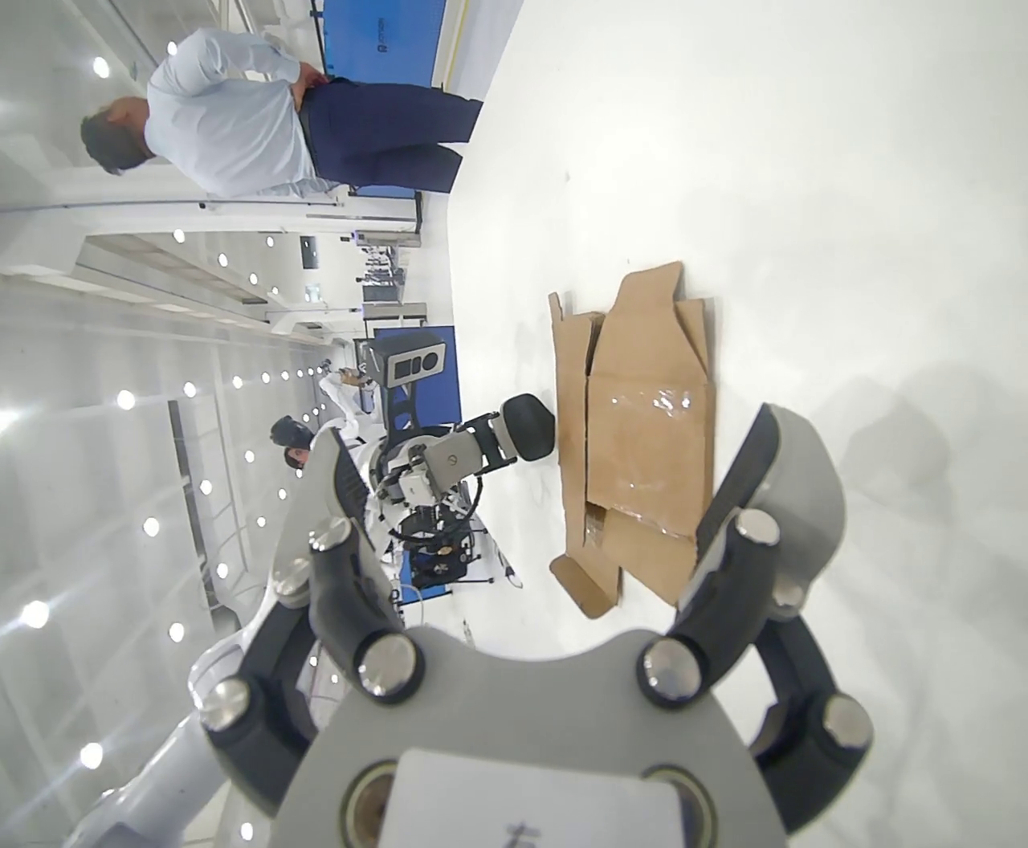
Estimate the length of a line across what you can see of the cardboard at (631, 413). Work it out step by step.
Real size ≈ 17.5 cm
Opposite edges: (631, 274), (632, 573)
Size in the image = √((632 - 631)² + (573 - 274)²) = 299 px
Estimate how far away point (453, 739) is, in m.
0.051
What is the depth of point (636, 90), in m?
0.204
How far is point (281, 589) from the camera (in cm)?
7.6
